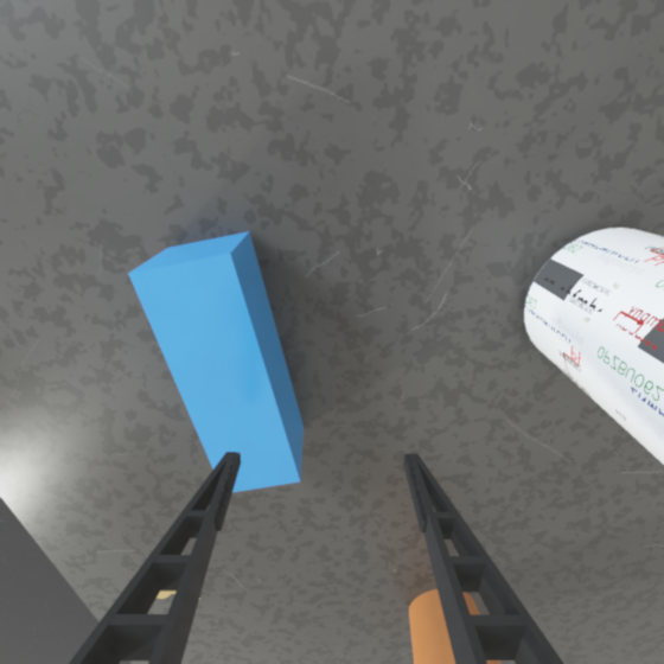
**Question:** Range to point (59,364)? (Unit: millimeters) Answer in JSON.
**Answer:** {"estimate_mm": 191}

**Question:** Guess how far the block @ (225,355) is from the lens. (Unit: millimeters) Answer in JSON.
**Answer:** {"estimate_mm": 148}

**Question:** Need depth of point (26,589) from the camera. (Unit: millimeters) Answer in JSON.
**Answer:** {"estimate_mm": 1224}

